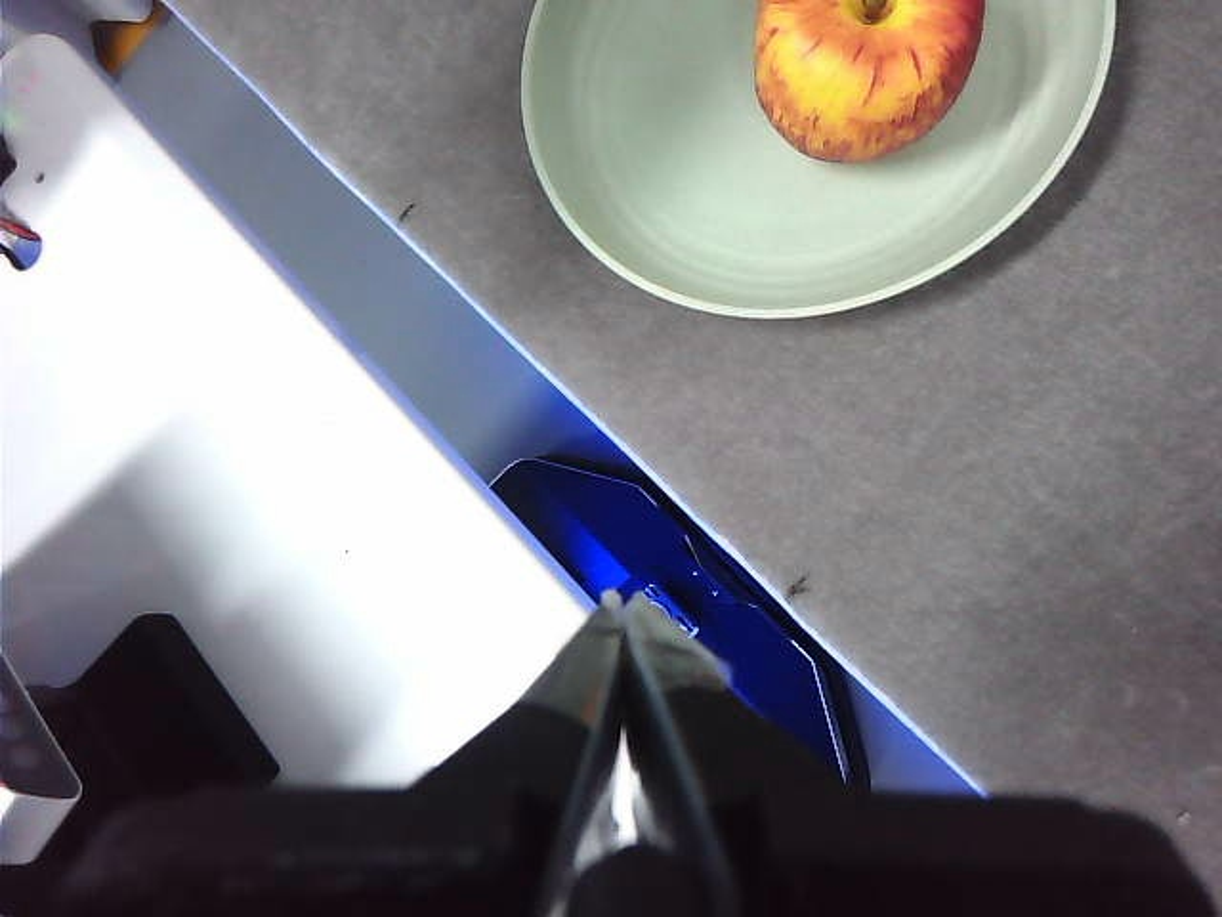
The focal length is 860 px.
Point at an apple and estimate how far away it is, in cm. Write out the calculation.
Location: (860, 77)
Opposite edges: (757, 81), (965, 81)
Apparent size = 965 - 757 = 208 px
Physical size ≈ 6.1 cm
Depth = focal length * physical size / apparent size = 860 * 6.1 / 208 = 25.2 cm
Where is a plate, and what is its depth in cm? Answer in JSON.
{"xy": [663, 167], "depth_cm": 32.9}
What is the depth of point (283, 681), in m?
0.339
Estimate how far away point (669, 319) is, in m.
0.320
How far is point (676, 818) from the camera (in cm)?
8.8
